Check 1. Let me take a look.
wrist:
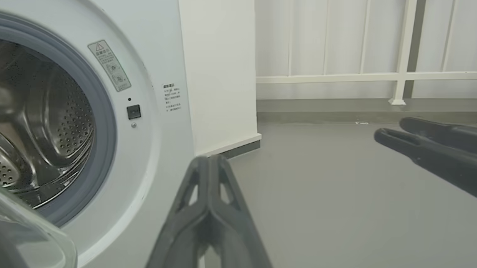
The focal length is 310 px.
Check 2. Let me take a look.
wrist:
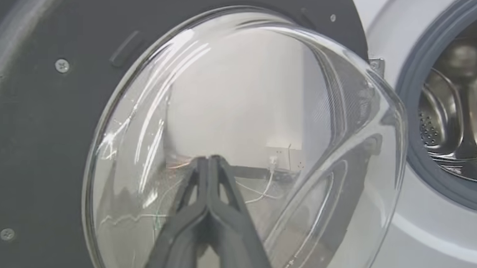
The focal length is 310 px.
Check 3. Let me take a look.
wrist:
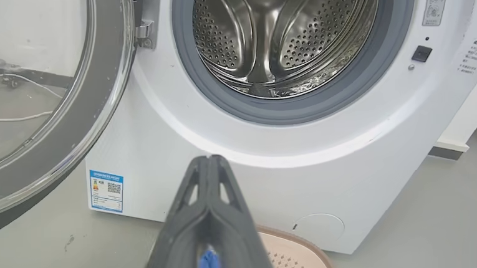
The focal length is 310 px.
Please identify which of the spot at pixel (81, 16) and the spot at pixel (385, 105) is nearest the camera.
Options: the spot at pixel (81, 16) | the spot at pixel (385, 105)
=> the spot at pixel (81, 16)
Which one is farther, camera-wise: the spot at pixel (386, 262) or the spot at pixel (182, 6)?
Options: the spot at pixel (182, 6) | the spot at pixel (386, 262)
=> the spot at pixel (386, 262)
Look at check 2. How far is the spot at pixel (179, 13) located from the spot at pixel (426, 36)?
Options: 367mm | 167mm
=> 367mm
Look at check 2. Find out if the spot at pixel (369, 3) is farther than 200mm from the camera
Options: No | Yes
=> Yes
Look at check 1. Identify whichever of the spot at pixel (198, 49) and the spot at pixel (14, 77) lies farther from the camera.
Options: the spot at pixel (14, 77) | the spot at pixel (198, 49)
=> the spot at pixel (198, 49)
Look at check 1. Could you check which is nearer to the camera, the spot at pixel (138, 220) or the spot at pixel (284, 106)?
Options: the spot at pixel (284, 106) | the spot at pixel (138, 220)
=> the spot at pixel (138, 220)
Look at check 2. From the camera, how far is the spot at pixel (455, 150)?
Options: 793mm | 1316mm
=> 793mm
